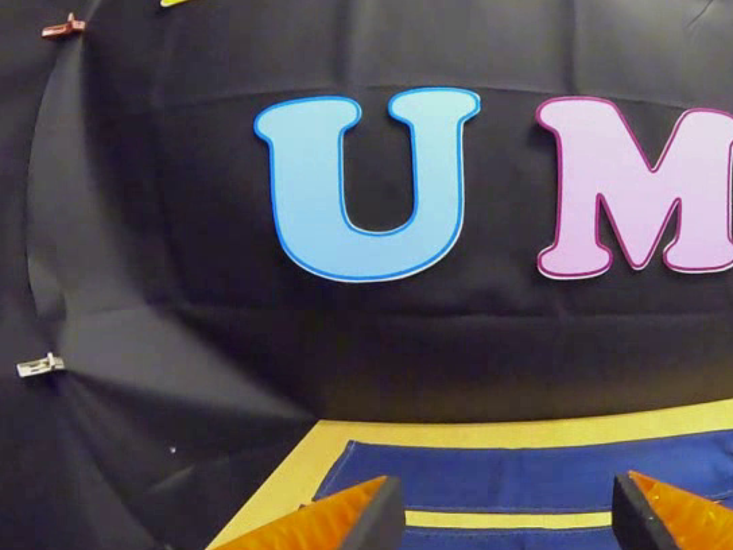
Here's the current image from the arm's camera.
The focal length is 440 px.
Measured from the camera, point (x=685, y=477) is 0.419 m away.
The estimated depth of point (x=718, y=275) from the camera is 0.511 m.
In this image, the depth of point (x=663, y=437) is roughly 0.537 m.
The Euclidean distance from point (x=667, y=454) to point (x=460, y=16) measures 0.819 m.
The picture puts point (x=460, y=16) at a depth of 0.509 m.
